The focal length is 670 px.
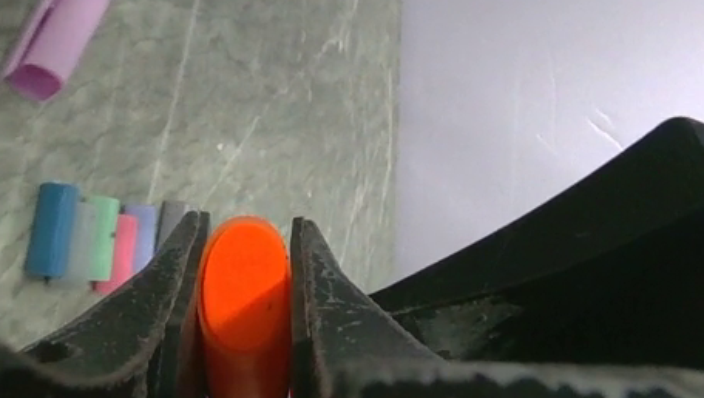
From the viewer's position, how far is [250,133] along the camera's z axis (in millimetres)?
366

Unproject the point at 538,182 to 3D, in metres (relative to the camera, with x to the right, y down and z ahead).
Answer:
(0.193, -0.018, 0.724)

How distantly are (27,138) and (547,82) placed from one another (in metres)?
0.597

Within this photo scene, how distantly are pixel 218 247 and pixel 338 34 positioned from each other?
0.410 m

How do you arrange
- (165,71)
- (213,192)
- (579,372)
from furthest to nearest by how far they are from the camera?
(213,192), (165,71), (579,372)

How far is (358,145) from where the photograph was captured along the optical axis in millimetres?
565

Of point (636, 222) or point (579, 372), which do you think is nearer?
point (579, 372)

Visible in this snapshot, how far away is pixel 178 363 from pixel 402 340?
27 millimetres

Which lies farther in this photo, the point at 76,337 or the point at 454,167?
the point at 454,167

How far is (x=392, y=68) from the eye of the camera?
0.666 m

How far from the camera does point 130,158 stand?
261 mm

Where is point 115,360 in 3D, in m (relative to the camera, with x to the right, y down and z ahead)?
(-0.026, 0.018, 0.073)

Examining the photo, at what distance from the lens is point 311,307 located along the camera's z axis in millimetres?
94

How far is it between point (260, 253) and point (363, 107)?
46.9 centimetres

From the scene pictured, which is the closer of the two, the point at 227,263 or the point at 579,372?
the point at 579,372

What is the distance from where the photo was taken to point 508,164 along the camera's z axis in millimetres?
730

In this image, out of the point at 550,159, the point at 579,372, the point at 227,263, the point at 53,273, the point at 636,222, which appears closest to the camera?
the point at 579,372

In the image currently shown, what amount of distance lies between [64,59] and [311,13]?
0.884 feet

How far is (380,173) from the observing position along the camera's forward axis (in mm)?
646

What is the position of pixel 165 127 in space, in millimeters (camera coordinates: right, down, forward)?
(-82, -31, 284)

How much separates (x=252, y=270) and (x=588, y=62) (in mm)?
655

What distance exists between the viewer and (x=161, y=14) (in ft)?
0.899

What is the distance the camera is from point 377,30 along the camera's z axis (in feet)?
1.967
